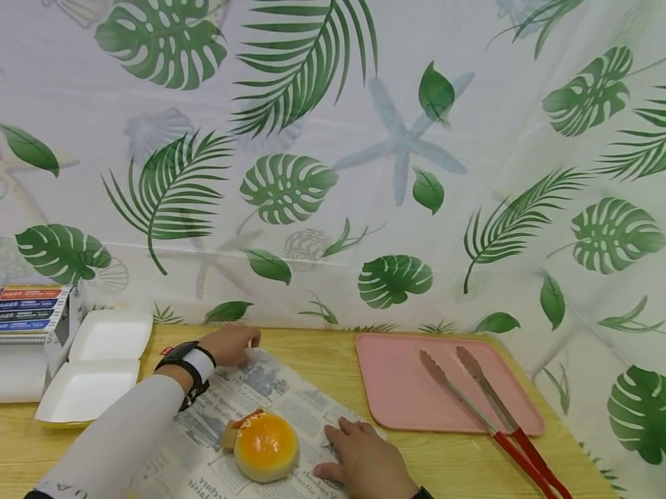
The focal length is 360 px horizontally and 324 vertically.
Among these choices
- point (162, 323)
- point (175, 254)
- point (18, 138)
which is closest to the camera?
point (18, 138)

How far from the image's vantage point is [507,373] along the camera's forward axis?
0.73m

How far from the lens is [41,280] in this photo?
1.911 ft

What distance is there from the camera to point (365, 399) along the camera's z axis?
0.64m

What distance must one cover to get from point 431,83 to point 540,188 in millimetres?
294

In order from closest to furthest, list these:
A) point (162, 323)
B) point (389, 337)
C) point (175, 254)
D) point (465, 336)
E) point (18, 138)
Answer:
point (18, 138), point (175, 254), point (162, 323), point (389, 337), point (465, 336)

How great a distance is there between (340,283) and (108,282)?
0.43 metres

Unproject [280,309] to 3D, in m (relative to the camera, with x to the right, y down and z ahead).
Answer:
(-0.105, 0.132, 0.706)

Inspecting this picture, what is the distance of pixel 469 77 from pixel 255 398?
622 millimetres

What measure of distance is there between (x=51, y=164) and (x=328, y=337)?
0.59m

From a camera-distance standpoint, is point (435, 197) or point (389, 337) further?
point (389, 337)

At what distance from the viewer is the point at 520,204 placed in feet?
2.12

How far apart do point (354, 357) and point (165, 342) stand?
37.1cm

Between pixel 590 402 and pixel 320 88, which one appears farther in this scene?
pixel 590 402

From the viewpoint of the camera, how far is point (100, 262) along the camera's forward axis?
0.60 meters

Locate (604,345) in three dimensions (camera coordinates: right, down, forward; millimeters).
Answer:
(421, 166, 612)

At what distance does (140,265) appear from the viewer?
0.61 m

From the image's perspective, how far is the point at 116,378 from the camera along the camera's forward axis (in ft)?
1.81

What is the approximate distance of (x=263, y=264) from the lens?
633mm

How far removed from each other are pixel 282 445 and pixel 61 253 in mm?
504

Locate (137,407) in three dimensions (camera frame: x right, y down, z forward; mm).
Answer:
(-201, 181, 350)

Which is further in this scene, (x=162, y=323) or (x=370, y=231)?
(x=162, y=323)

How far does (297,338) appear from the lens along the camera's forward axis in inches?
29.02
